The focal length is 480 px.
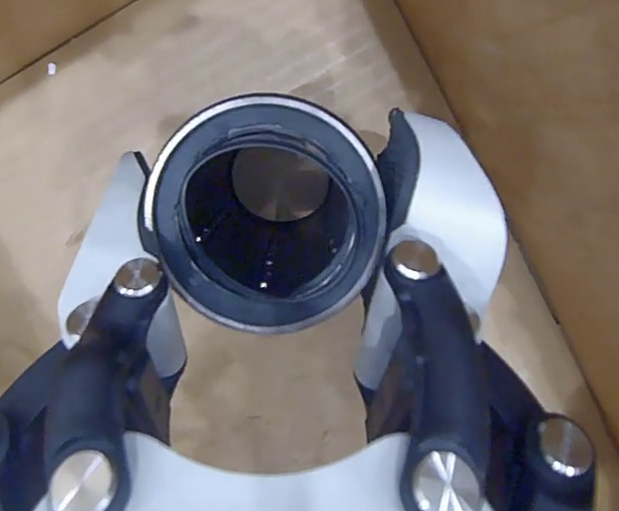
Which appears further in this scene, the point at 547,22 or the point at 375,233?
the point at 375,233

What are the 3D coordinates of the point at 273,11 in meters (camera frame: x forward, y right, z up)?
(0.147, -0.013, 0.080)

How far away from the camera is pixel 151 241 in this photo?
0.314 feet

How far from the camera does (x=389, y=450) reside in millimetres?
71

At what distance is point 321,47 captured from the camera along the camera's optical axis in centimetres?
15.1

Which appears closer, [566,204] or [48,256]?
[566,204]

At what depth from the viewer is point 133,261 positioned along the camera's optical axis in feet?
0.303

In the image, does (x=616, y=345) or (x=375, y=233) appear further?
(x=616, y=345)

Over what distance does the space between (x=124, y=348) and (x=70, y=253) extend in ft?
0.360

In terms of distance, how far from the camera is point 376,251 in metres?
0.095

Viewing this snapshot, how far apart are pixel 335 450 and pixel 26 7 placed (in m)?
0.181

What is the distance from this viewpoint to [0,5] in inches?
4.19

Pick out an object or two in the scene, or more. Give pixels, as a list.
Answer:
- black cylinder (271, 223)

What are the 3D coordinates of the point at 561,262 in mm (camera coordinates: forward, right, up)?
(141, 72, -2)

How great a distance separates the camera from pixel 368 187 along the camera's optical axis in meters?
0.097

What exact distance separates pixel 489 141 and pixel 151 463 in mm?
121

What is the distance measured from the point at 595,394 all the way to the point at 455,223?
0.412ft

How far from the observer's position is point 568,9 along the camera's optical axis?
0.067 meters
